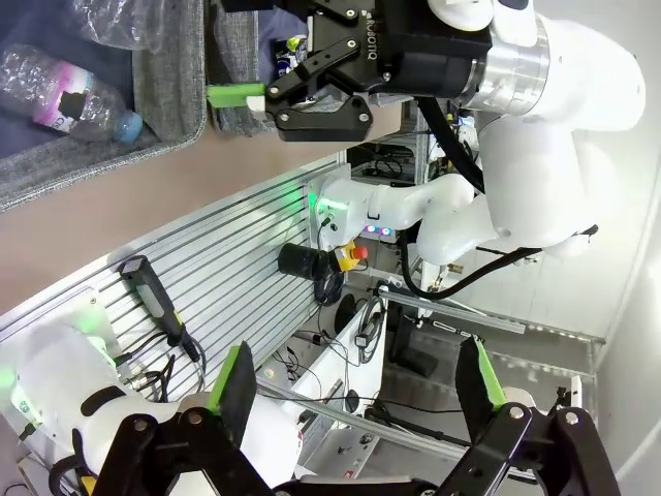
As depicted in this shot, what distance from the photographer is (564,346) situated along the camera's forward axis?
11.452 feet

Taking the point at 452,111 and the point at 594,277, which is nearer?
the point at 452,111

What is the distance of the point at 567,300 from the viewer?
3.485 meters

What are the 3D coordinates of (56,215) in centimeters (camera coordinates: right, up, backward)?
(-28.0, 4.0, -30.4)

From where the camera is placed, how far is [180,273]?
0.656 m

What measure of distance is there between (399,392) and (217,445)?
343.1 centimetres

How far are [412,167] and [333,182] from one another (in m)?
1.516

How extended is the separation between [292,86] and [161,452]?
0.202 metres

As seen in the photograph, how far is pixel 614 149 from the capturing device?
2641 mm

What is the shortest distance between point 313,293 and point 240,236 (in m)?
0.398

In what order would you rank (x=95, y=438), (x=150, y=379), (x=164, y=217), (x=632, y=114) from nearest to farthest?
(x=632, y=114), (x=95, y=438), (x=164, y=217), (x=150, y=379)

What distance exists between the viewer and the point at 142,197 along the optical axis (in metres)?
0.398

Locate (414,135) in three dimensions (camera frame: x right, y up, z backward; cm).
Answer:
(43.2, 63.5, -191.0)

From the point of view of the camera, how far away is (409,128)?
2082 millimetres

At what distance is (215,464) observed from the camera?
79 millimetres

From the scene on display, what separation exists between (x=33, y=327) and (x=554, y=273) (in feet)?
13.384

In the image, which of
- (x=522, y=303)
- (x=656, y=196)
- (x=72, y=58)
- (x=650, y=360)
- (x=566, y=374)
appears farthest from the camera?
(x=522, y=303)

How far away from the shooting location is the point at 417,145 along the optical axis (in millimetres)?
1924

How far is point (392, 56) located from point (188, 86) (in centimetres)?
23.7

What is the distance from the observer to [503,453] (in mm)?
78

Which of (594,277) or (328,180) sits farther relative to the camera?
(594,277)

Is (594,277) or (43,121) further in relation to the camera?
(594,277)

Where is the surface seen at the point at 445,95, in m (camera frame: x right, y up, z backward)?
(0.075, 0.107, -0.229)
